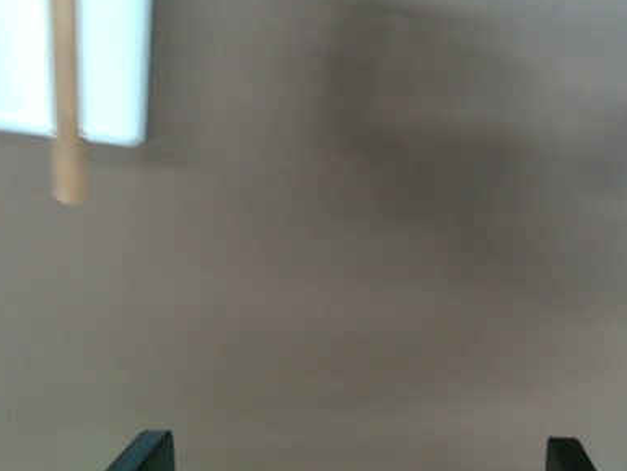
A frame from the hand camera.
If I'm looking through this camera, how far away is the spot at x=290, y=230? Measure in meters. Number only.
0.498
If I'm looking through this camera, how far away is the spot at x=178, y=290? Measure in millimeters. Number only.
516
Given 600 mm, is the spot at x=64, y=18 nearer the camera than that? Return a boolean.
True
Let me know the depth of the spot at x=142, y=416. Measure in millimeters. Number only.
575
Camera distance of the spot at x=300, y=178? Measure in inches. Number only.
18.8
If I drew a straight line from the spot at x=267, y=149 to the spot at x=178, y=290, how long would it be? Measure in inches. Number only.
5.5
